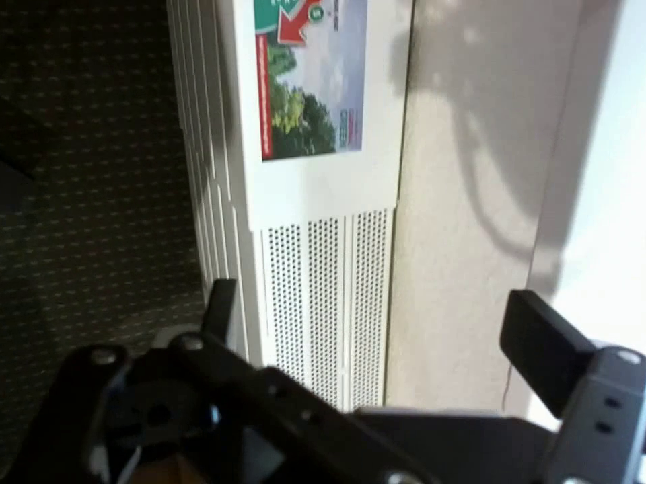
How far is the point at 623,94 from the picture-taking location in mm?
214

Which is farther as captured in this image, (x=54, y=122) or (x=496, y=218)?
(x=54, y=122)

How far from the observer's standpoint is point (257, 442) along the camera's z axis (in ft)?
0.32

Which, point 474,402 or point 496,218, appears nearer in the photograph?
point 496,218

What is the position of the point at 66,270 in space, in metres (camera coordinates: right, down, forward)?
(-0.500, 0.056, 0.931)

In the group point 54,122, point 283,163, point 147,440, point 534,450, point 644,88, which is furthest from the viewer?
point 54,122

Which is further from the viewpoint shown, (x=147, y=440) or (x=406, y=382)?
(x=406, y=382)

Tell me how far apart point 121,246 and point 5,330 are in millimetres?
280

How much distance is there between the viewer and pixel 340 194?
37.9 centimetres

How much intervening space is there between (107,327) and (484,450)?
1.05 meters

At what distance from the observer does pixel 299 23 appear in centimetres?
31.7

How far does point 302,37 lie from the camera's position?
1.053ft

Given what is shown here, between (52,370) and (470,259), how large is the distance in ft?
3.22

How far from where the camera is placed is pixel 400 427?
93 millimetres

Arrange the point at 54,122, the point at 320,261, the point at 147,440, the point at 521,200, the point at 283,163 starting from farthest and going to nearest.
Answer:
the point at 54,122 > the point at 320,261 > the point at 283,163 > the point at 521,200 > the point at 147,440

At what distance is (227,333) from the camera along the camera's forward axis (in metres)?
0.12

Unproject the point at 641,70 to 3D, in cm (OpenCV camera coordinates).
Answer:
(13.0, -7.0, 21.2)

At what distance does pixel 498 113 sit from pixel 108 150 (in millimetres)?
780

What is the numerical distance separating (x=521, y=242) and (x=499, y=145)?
5.5cm

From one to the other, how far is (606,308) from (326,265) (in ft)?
0.65

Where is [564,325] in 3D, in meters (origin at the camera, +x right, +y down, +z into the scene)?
(0.064, 0.022, 0.137)

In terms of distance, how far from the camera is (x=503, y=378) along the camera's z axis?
31.3 cm

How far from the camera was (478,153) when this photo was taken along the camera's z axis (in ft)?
0.98
